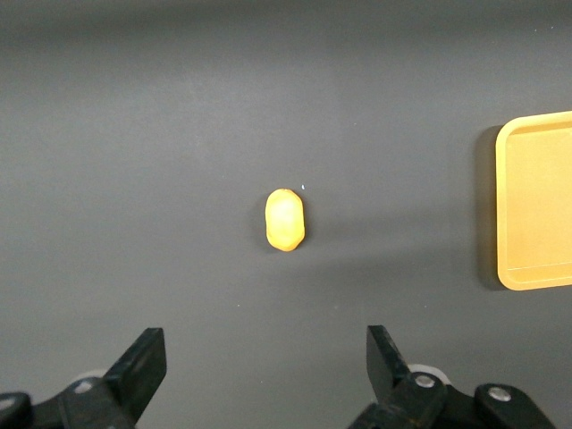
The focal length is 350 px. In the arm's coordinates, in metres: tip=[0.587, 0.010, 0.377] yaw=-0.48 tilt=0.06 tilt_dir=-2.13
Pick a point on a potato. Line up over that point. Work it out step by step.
Potato: at (285, 220)
Where the gripper would land: (282, 228)
Offset right in the picture ≈ 0.004 m
Offset up in the picture ≈ 0.012 m
Picture right, in the arm's axes = (cos(yaw), sin(yaw)) = (cos(-0.48), sin(-0.48)) = (0.887, -0.462)
Picture up, in the arm's axes = (-sin(yaw), cos(yaw)) = (0.462, 0.887)
Move = offset right * picture right + offset up * picture up = 0.004 * (0.887, -0.462) + 0.012 * (0.462, 0.887) = (0.009, 0.009) m
Goal = tip + move = (0.587, 0.010) + (0.009, 0.009) = (0.596, 0.019) m
Distance to move = sqrt(0.009^2 + 0.009^2) = 0.013 m
Already lined up (within 0.02 m)? 0.013 < 0.02, so yes
